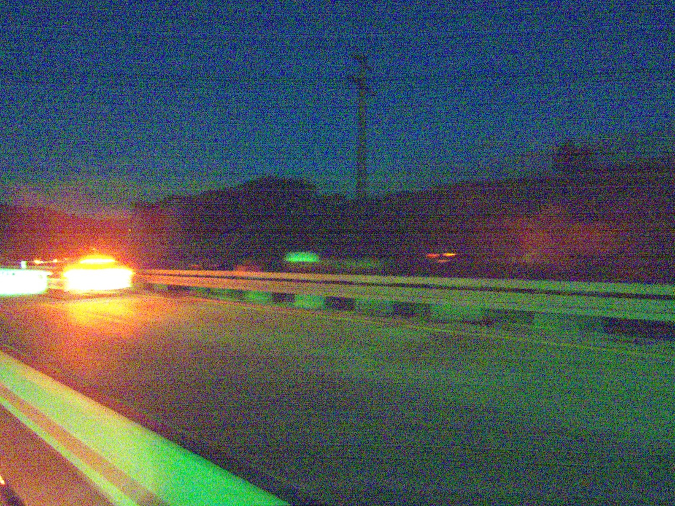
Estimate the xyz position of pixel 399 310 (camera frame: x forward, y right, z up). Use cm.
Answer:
(1005, 144, -132)

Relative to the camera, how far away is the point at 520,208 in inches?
2974

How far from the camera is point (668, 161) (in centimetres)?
7017

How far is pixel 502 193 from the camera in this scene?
3232 inches

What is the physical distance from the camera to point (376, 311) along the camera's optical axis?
9.76 metres

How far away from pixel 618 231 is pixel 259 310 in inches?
2598

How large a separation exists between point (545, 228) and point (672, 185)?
17.7 meters

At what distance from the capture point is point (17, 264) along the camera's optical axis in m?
30.3

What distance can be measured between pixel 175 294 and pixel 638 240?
2467 inches

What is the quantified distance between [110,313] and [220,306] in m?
2.79

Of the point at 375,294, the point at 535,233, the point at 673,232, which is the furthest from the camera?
the point at 535,233

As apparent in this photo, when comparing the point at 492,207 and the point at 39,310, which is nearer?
the point at 39,310

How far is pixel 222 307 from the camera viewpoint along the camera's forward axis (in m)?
11.2

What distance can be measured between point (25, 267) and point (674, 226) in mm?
72541

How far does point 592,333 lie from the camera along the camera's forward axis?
23.0 ft

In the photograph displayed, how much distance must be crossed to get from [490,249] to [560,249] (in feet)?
31.7

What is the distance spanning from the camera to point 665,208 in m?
61.8

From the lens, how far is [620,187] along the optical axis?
227 ft

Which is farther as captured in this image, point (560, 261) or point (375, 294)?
point (560, 261)

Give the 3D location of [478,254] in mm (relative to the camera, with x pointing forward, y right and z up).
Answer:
(67254, 21841, -160)

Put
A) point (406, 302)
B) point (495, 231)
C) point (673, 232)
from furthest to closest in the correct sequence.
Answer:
point (495, 231) → point (673, 232) → point (406, 302)

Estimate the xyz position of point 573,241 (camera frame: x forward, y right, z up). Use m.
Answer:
(63.39, 34.02, 1.56)

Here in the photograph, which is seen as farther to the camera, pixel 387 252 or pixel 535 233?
pixel 387 252
